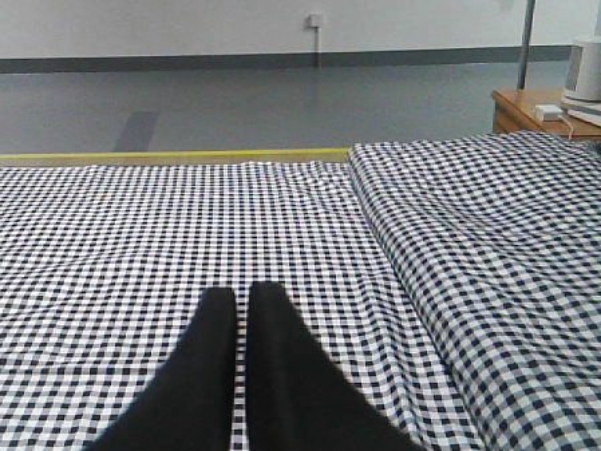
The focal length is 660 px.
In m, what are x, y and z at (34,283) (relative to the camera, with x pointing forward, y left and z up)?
(1.026, 0.418, -0.091)

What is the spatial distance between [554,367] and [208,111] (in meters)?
3.079

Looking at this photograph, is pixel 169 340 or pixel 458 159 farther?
pixel 458 159

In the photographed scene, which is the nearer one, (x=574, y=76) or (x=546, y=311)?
(x=546, y=311)

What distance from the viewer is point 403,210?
1147mm

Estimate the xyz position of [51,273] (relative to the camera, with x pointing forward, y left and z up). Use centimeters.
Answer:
(105.4, 40.1, -7.9)

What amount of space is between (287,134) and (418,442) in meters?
2.642

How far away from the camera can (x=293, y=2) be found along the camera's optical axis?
14.366ft

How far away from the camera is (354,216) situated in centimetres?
125.8

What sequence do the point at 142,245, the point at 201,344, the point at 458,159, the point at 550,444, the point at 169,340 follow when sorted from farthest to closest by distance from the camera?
the point at 458,159 → the point at 142,245 → the point at 169,340 → the point at 550,444 → the point at 201,344

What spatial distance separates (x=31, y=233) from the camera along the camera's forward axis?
3.880 ft

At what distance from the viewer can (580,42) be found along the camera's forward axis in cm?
187.2

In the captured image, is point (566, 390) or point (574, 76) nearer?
point (566, 390)

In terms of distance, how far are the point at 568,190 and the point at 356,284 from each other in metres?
0.410

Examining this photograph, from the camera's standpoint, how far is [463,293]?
0.896 metres

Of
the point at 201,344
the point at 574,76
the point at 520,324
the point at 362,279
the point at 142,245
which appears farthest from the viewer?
the point at 574,76

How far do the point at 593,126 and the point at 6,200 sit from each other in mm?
1417

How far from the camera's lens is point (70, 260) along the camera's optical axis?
109.3 cm

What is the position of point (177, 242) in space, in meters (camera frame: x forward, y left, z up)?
(1.153, 0.215, -0.031)

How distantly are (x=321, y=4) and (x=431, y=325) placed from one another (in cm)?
385.7

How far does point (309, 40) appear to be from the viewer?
4509mm

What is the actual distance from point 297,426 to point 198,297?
933 millimetres

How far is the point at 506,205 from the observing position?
114.9 centimetres
